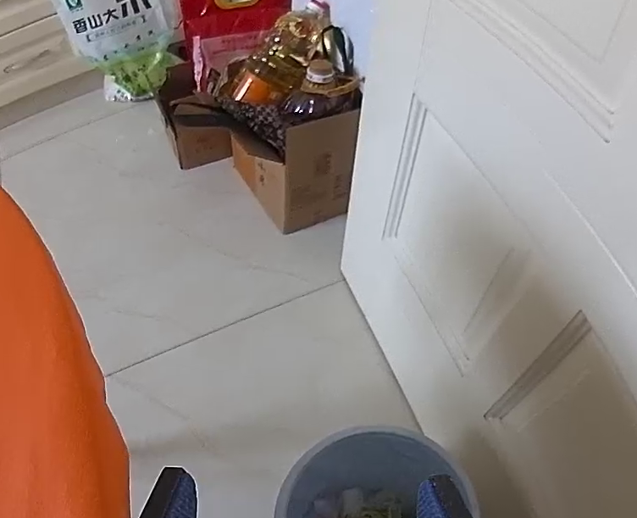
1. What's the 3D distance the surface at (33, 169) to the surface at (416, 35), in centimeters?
Roughly 111.2 centimeters in a straight line.
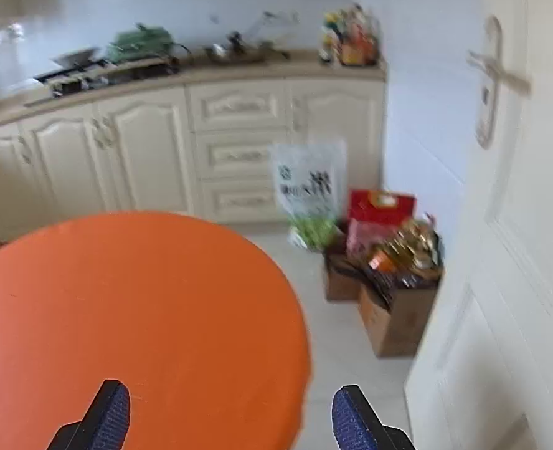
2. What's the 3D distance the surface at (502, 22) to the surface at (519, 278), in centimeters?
Roughly 40.8 centimeters in a straight line.
